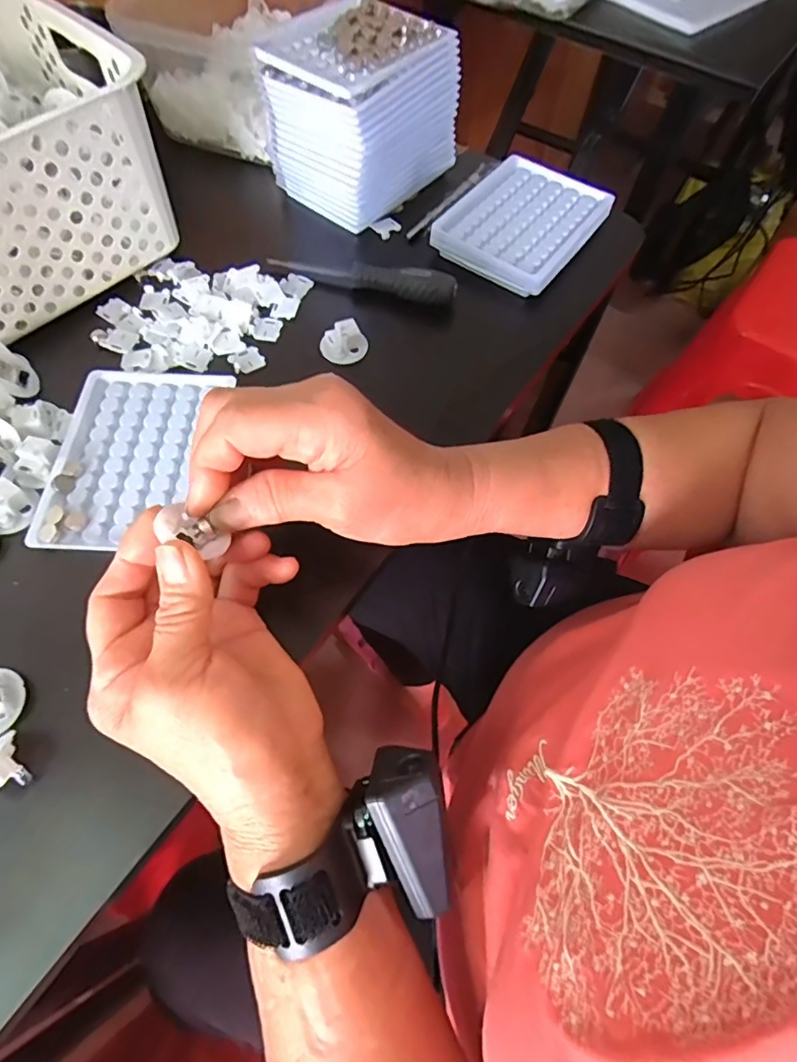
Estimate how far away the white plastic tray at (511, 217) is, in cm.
42.7
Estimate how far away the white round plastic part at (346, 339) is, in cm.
37.0
